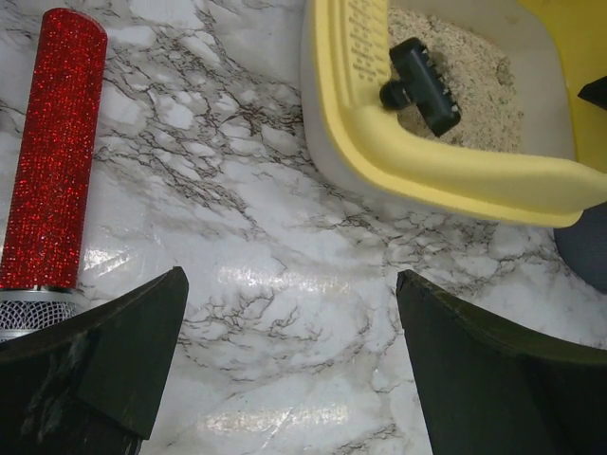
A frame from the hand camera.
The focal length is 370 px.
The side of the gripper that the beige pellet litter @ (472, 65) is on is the right.
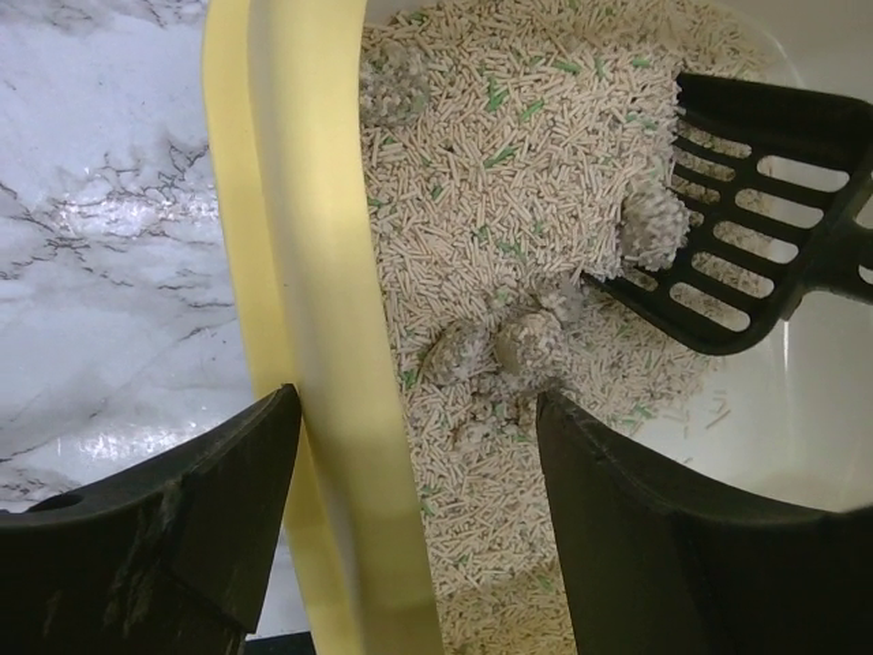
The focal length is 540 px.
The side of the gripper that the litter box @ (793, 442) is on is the right.
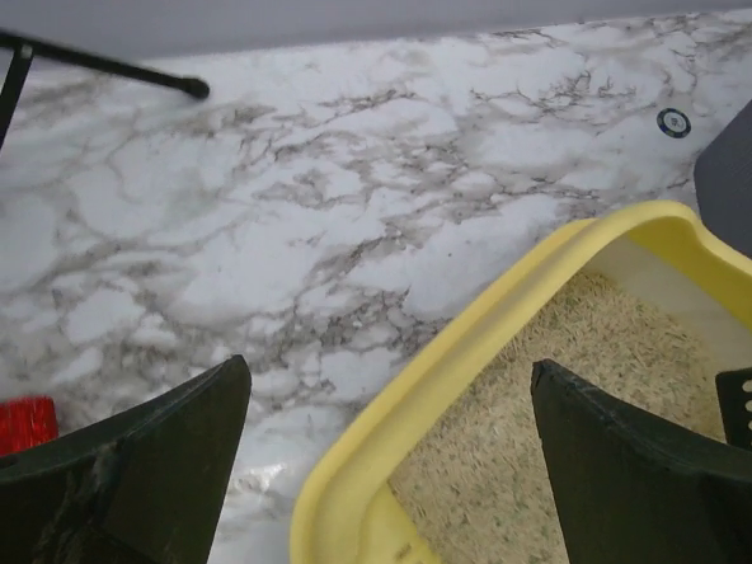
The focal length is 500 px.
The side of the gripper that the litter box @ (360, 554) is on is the left.
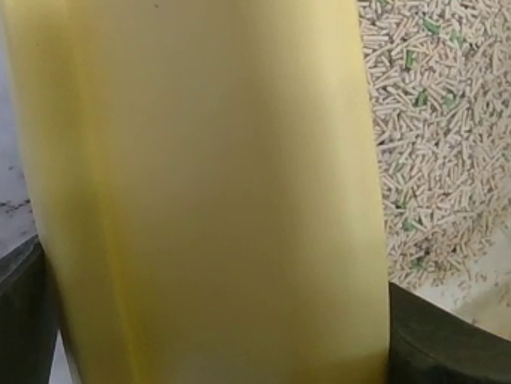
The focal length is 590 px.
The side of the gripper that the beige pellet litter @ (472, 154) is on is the right.
